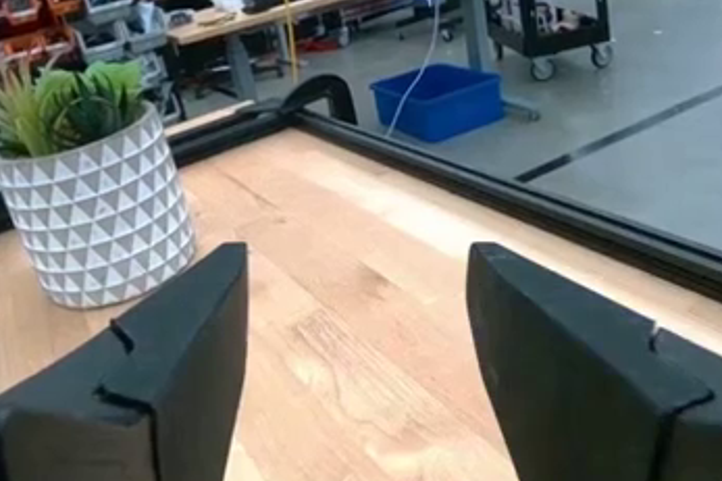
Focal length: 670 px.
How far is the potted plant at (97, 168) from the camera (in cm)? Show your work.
Real span ~ 12.4 cm
Edge pixels: (9, 210), (165, 137)
Apparent span = sqrt((165 - 9)**2 + (210 - 137)**2) = 172 px
Depth = focal length * real span / apparent span = 670 * 12.4 / 172 = 48.3 cm
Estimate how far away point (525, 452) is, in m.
0.085
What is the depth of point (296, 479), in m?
0.308
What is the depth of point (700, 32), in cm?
337.1
